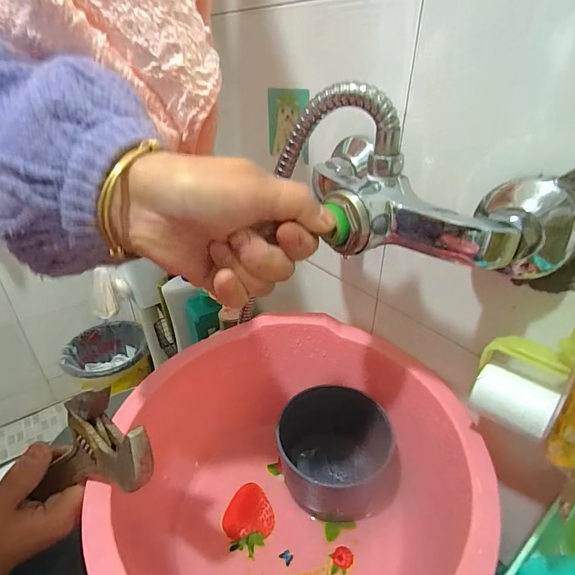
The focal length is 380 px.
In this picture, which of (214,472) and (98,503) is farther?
(214,472)

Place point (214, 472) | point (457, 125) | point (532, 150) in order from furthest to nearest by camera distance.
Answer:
1. point (214, 472)
2. point (457, 125)
3. point (532, 150)

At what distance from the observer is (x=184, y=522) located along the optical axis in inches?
13.44

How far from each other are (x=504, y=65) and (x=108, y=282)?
692 millimetres

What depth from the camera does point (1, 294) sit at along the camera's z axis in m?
1.076

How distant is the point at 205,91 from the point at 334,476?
352 millimetres

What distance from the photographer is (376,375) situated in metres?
0.377

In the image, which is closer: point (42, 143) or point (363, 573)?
point (42, 143)

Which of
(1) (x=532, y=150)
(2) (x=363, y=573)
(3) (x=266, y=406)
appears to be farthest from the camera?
(3) (x=266, y=406)

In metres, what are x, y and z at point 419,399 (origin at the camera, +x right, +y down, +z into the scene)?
(0.120, 0.103, 0.338)

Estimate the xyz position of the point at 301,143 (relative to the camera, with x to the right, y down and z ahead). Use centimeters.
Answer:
(0.9, -9.6, 25.4)

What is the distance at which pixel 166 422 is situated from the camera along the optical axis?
35.5cm

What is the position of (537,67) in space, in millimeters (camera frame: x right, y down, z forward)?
(143, -126, 218)

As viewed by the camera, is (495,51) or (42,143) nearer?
(42,143)

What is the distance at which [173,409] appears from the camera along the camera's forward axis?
0.361 m

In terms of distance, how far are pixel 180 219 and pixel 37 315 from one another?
3.890 feet

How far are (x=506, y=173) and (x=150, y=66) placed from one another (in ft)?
0.765

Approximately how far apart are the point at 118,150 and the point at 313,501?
13.25 inches

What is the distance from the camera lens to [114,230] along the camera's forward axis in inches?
7.79

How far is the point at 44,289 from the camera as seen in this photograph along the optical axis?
1.104 metres

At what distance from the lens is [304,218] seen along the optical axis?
0.694 feet

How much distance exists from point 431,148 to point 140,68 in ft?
0.662

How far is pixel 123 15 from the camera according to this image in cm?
22.4
